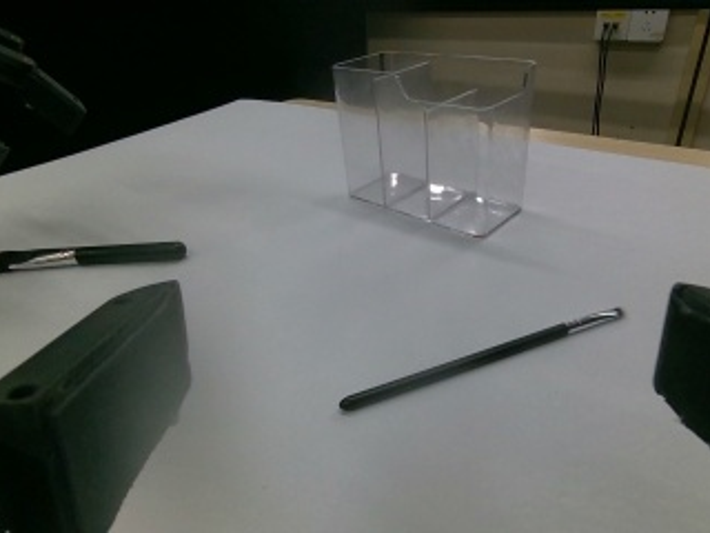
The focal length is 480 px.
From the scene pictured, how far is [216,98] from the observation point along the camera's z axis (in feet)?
3.426

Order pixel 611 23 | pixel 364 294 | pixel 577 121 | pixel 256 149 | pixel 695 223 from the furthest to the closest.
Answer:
pixel 577 121, pixel 611 23, pixel 256 149, pixel 695 223, pixel 364 294

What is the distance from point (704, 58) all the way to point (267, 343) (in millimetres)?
1434

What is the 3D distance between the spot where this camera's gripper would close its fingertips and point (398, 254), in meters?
0.197

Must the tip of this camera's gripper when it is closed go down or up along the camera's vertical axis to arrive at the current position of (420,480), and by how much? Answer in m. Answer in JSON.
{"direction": "down", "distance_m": 0.072}

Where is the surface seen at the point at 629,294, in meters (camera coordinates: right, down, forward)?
(0.145, 0.015, 0.248)

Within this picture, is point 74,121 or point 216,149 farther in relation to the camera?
point 216,149

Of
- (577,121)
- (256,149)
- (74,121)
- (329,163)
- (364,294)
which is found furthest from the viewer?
(577,121)

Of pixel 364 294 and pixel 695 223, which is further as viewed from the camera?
pixel 695 223

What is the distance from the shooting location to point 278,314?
268mm

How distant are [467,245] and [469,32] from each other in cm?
141.2

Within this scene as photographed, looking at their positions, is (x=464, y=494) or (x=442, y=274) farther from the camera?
(x=442, y=274)

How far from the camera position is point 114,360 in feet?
0.215

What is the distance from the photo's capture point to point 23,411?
0.054 m

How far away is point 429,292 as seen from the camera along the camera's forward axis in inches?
10.67

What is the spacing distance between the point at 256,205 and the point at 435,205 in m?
0.152

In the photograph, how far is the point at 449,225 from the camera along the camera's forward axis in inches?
12.75

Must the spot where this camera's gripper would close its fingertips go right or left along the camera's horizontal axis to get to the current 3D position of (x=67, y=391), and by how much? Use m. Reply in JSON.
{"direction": "left", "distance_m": 0.048}

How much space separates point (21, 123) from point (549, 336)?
2.823 ft

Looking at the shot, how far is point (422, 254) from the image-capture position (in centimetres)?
30.5

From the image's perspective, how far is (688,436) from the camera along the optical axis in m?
0.175

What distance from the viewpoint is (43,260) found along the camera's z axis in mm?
337

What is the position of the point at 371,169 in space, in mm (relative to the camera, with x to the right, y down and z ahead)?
(13, -71, 354)

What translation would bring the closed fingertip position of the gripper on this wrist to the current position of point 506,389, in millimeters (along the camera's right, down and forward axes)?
(52, 47, 94)

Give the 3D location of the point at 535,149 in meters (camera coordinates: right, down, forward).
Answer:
(0.166, -0.107, 0.433)

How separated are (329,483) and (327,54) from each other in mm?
1273

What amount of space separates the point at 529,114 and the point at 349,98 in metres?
0.122
